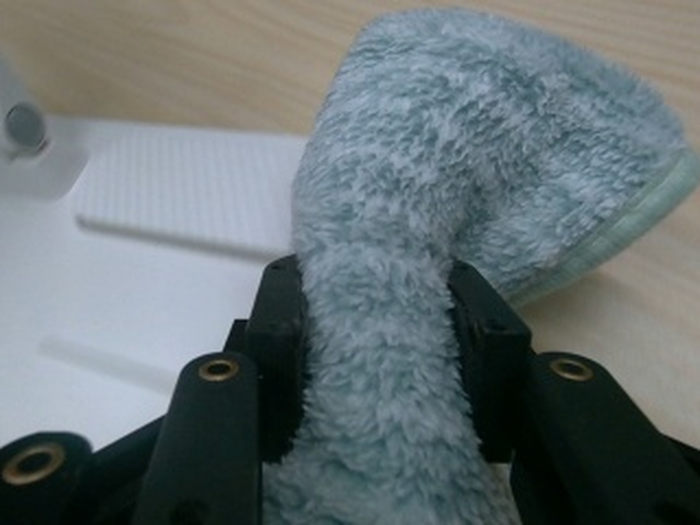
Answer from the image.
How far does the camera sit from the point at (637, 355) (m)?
I'd estimate 0.117 metres.

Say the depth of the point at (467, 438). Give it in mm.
The point at (467, 438) sits about 68 millimetres away.

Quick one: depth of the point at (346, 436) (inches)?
Close to 2.7 inches.

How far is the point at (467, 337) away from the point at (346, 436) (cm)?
Approximately 2.4 centimetres.

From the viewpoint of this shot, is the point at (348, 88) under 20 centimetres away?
yes

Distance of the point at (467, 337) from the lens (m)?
Estimated at 0.074 metres.

